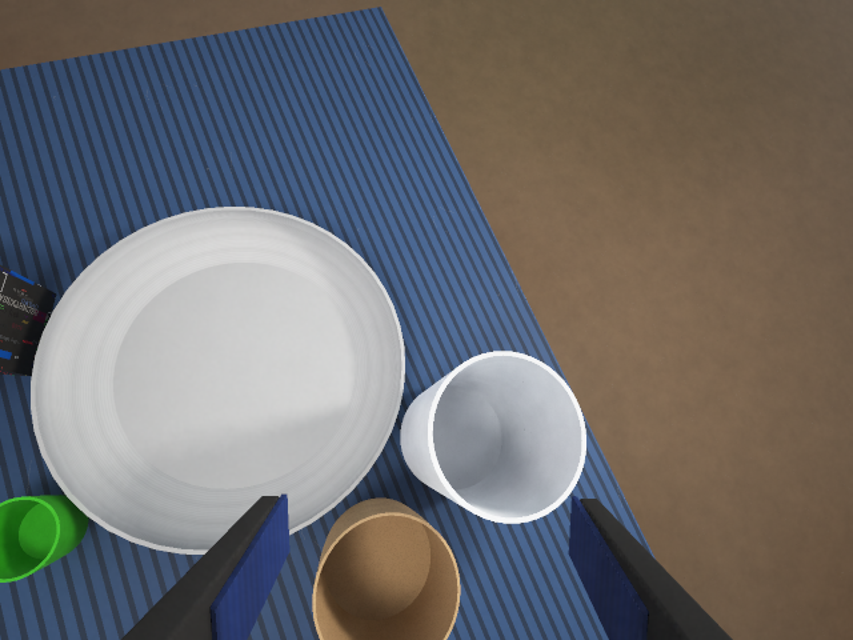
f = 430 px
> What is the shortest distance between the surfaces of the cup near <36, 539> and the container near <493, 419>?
8.9 inches
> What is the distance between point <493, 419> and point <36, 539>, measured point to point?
13.5 inches
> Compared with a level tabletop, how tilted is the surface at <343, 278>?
27 degrees
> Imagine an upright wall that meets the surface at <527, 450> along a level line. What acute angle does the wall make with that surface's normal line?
89 degrees
